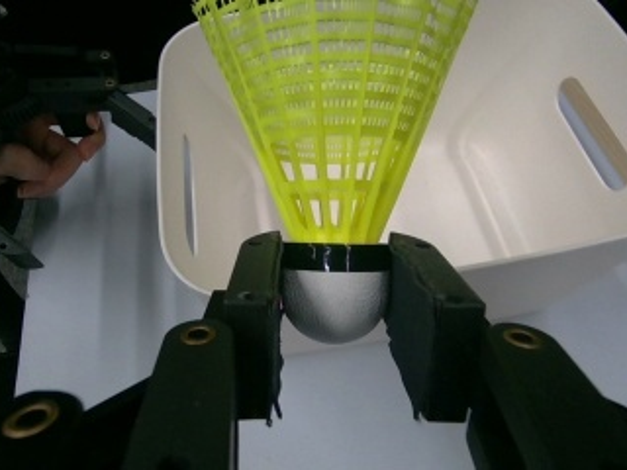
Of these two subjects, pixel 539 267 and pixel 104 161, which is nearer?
pixel 539 267

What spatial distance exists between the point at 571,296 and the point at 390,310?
296 millimetres

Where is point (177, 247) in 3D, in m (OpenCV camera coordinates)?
(-0.062, 0.006, 0.192)

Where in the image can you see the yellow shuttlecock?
(334,118)

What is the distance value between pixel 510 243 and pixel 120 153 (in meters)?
0.348

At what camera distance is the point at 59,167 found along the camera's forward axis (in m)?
0.288

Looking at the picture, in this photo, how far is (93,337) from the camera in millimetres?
311

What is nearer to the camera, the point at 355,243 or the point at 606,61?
the point at 355,243

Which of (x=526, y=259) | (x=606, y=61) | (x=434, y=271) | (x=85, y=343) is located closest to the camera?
(x=434, y=271)

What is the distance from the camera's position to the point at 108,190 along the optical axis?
37.0 centimetres

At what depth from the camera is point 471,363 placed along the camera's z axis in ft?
0.244

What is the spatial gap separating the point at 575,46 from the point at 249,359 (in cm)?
30.6

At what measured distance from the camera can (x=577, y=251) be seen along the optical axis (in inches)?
7.44

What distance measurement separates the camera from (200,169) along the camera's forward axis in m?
0.281

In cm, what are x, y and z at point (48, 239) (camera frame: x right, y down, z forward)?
(-22.5, 0.4, 34.8)

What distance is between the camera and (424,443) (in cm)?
28.2

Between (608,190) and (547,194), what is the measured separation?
52 mm

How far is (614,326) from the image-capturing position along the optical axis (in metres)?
0.320
